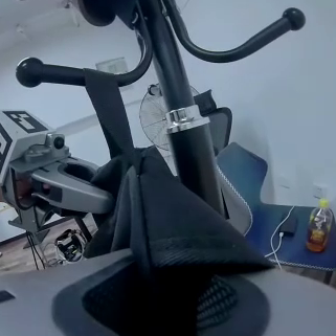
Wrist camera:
How far apart are the blue seat at (302, 248) and the surface at (252, 41) in real space, point to point?
The real-world distance between the blue seat at (302, 248) and the surface at (252, 41) is approximately 702 mm.
Need the camera-distance difference: the surface at (303, 204) minus the surface at (265, 233).
From the camera, the surface at (303, 204) is more distant than the surface at (265, 233) by 299 mm.
How far does the camera sit from the surface at (252, 41)?
The image puts the surface at (252, 41) at a depth of 114 mm.
Depth reading at the surface at (92, 111)?
The estimated depth of the surface at (92, 111) from the camera is 2196 mm.
How much distance separates the camera from the blue seat at (302, 248)?
By my estimate, the blue seat at (302, 248) is 461 mm from the camera.
What's the depth to the surface at (135, 117)?
From the viewpoint of this photo, the surface at (135, 117) is 2430 mm away.
